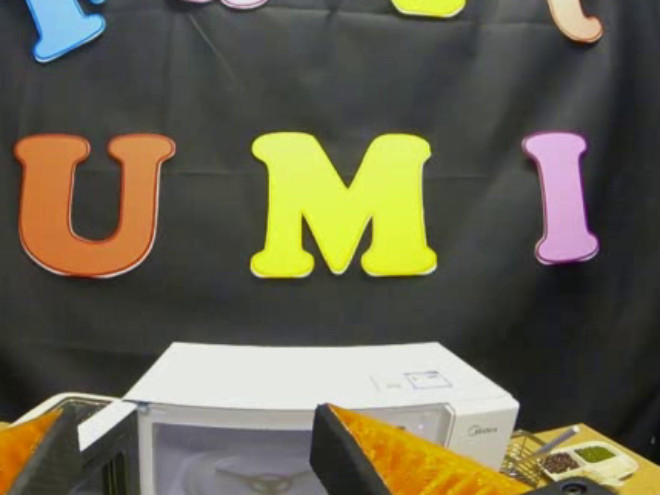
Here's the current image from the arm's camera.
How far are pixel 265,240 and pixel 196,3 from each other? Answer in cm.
53.2 cm
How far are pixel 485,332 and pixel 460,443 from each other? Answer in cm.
47.7 cm
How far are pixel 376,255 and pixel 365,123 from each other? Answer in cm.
26.5 cm
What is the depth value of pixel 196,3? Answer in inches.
31.8 in
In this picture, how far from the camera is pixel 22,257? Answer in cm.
72.9 cm
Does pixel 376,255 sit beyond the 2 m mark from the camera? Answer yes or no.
No
